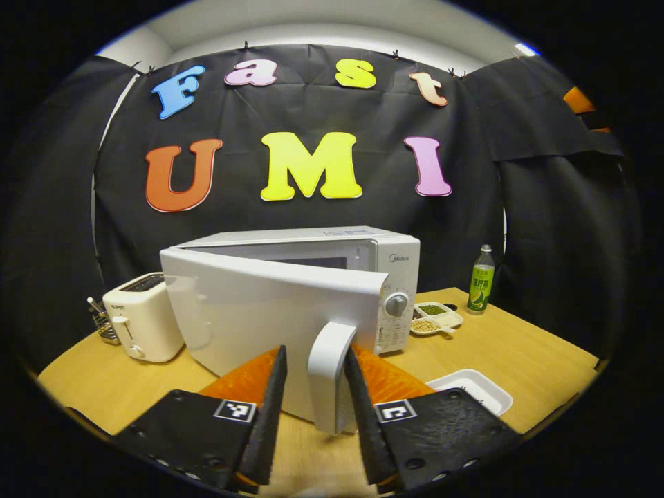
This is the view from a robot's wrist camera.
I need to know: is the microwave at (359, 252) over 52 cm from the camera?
No.
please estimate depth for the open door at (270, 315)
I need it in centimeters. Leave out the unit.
15.9
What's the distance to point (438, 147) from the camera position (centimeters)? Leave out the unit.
73.6
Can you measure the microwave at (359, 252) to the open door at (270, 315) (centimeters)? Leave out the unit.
18.2
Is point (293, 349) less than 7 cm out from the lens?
No.
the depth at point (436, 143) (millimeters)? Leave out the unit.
732
